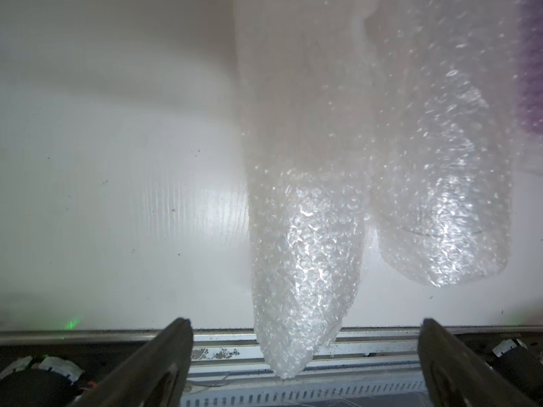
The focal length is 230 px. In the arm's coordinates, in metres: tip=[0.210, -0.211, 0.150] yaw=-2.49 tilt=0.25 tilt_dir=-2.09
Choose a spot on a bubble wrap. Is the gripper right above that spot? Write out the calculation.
Bubble wrap: pixel (452, 199)
Going straight down, the gripper lands at: (284, 245)
Error right in the picture: about 0.105 m
Error up in the picture: about 0.028 m
Picture right, in the arm's axes = (cos(yaw), sin(yaw)) = (cos(-2.49), sin(-2.49)) = (-0.795, -0.606)
Picture up, in the arm's axes = (-sin(yaw), cos(yaw)) = (0.606, -0.795)
Move = error right * picture right + error up * picture up = 0.105 * (-0.795, -0.606) + 0.028 * (0.606, -0.795) = (-0.067, -0.086) m
Goal = tip + move = (0.210, -0.211) + (-0.067, -0.086) = (0.143, -0.297) m
Distance to move = sqrt((-0.067)^2 + (-0.086)^2) = 0.109 m
Lined up (within 0.02 m)? 0.109 >= 0.02, so no
